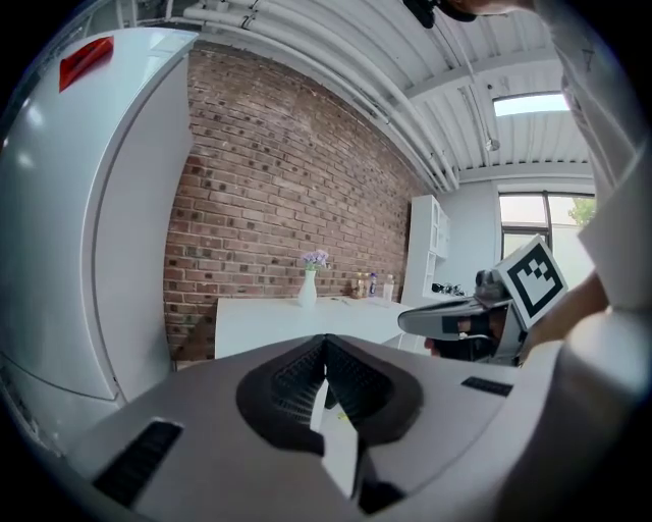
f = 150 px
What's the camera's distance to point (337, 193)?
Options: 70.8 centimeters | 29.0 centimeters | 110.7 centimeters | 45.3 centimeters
110.7 centimeters
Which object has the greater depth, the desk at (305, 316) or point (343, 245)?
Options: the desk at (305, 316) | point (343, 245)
point (343, 245)
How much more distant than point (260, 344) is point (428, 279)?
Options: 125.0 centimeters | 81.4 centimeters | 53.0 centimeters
125.0 centimeters
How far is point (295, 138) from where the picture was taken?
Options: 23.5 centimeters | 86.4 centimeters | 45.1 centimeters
86.4 centimeters
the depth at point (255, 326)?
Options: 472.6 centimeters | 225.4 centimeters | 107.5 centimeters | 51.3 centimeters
51.3 centimeters
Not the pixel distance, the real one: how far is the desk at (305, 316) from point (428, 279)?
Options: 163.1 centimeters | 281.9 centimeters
163.1 centimeters
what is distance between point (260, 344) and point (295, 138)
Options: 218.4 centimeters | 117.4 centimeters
117.4 centimeters
